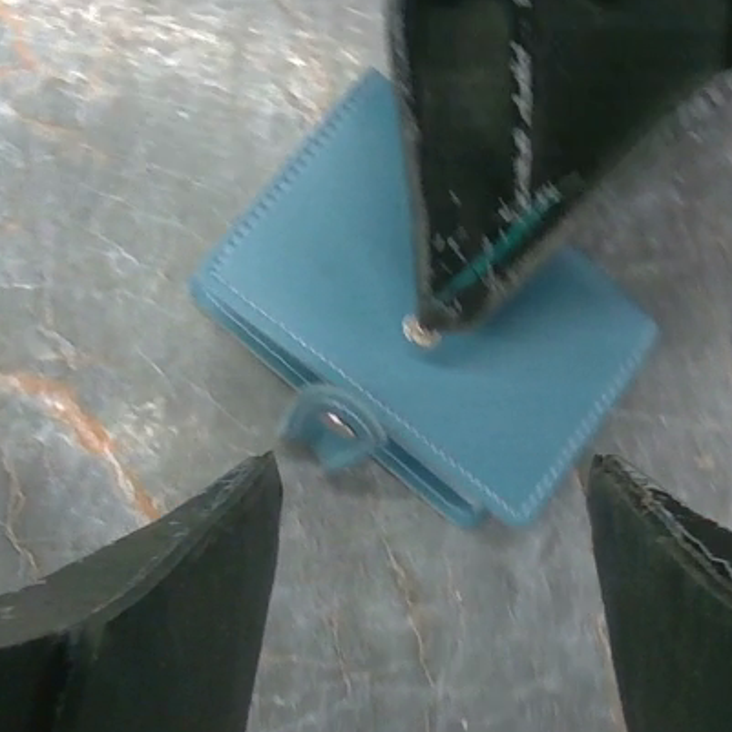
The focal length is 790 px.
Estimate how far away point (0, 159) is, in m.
0.204
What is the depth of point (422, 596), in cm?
22.7
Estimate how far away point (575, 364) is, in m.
0.208
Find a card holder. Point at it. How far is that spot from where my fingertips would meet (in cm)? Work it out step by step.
Where the fingertips would meet: at (433, 471), depth: about 15.0 cm
Card holder: at (475, 415), depth: about 20.0 cm
Forward = object depth - fingertip depth = 20.0 - 15.0 = 5.0 cm
Right of the fingertips: about 1.0 cm
Down from the fingertips: about -0.8 cm
Straight-line distance = sqrt(forward^2 + right^2 + down^2) = sqrt(5.0^2 + 1.0^2 + (-0.8)^2) = 5.2 cm
